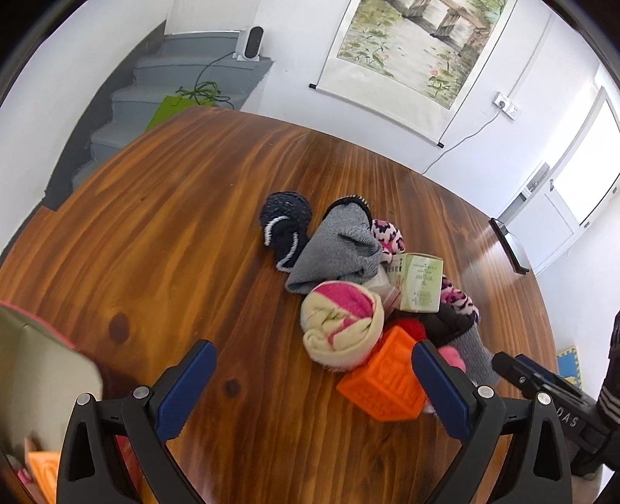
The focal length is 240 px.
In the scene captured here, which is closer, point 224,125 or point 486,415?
point 486,415

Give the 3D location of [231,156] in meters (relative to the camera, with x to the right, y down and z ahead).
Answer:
(-0.125, -0.176, 0.317)

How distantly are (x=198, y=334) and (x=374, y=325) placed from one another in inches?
5.46

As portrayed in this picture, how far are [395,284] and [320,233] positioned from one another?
0.269 ft

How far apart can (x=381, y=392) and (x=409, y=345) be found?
0.045m

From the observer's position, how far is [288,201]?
22.3 cm

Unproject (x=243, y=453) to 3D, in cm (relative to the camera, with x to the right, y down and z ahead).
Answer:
(-5.3, 13.6, 13.4)

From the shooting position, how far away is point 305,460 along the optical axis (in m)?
0.143

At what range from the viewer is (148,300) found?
17.4cm

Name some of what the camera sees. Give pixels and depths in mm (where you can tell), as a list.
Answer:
- container (39,368)
- wooden table (174,233): 219 mm
- green-white box (421,285): 200 mm
- orange cube (384,384): 144 mm
- cream-and-pink rolled sock (341,326): 162 mm
- grey sock (337,252): 189 mm

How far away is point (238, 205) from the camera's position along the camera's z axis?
265 mm

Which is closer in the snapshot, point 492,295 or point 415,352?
point 415,352

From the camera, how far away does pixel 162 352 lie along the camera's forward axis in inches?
6.16

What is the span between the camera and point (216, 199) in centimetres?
26.0

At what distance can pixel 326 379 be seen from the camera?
186 millimetres

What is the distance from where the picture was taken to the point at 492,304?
311 mm

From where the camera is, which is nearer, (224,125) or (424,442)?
(424,442)

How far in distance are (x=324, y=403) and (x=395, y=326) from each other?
0.085 metres
